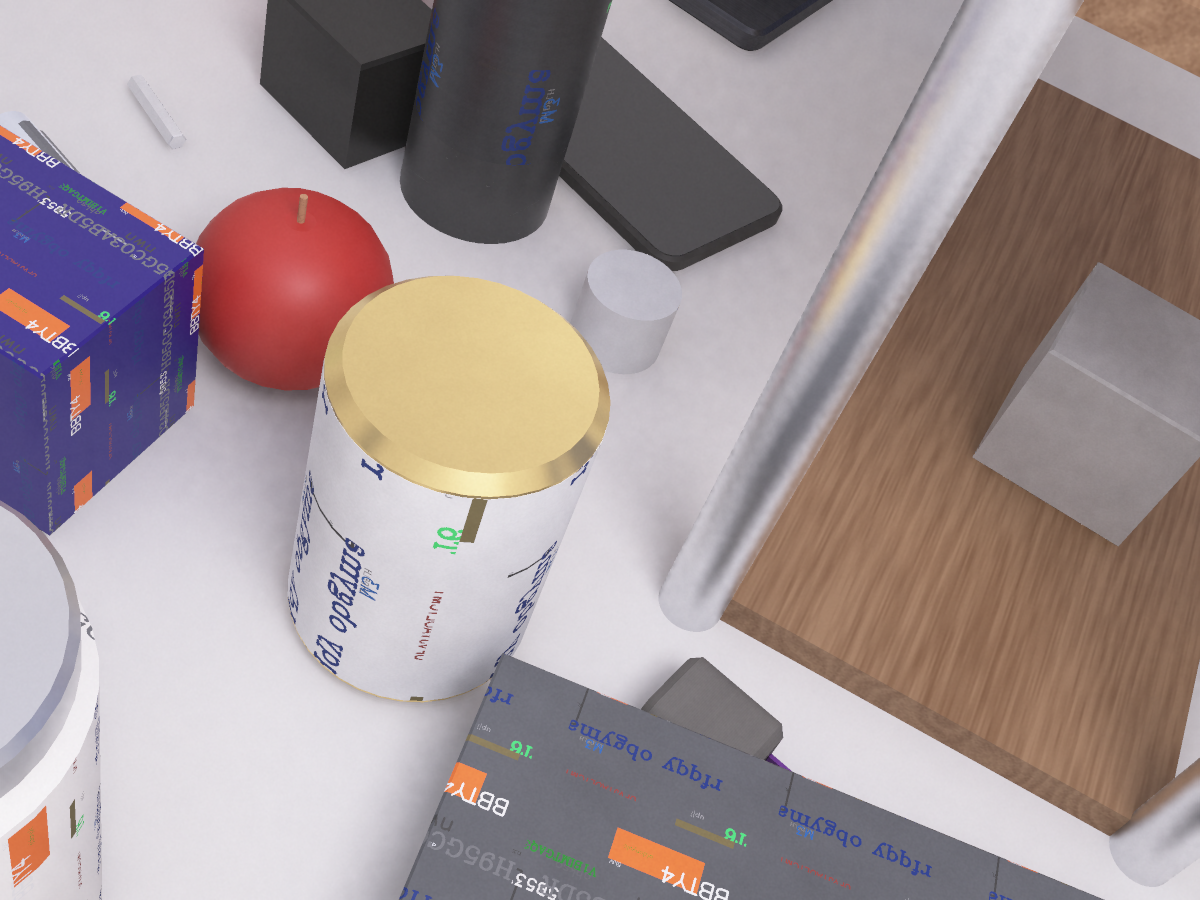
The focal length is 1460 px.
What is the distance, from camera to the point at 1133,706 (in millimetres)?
484

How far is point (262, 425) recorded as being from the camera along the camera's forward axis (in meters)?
0.482

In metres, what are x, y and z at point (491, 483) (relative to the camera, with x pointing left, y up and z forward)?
(0.026, -0.008, 0.352)

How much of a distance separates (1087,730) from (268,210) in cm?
31.0

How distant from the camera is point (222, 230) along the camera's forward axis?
457mm

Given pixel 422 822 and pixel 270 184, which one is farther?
pixel 270 184

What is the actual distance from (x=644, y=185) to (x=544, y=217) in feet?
0.155

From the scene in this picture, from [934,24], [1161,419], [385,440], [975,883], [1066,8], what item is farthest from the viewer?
[934,24]

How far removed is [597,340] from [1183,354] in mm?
205

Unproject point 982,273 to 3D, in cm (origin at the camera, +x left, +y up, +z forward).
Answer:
(-15.9, 7.3, 60.8)

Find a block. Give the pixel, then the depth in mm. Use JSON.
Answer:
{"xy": [1104, 407], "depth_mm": 495}

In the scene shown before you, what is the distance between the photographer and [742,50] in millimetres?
688

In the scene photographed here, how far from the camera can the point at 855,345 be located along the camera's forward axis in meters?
0.370

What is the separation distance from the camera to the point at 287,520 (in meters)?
0.461

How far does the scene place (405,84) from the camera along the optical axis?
1.821ft

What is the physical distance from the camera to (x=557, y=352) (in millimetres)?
382

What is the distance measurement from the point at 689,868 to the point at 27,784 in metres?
0.174

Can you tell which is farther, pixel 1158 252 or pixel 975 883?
pixel 1158 252
